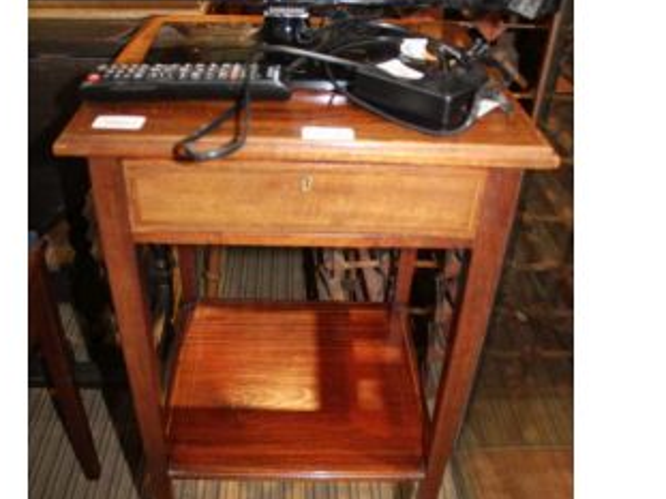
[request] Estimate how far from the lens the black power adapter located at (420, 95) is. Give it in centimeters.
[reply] 66.5 centimeters
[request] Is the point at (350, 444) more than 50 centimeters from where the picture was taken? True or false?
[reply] true
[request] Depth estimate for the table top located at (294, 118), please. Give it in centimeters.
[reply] 69.7 centimeters
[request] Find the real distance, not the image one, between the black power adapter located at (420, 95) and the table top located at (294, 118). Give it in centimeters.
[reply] 12.3 centimeters
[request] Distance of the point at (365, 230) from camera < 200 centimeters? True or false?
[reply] true
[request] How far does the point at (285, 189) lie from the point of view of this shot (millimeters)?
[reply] 693 millimeters
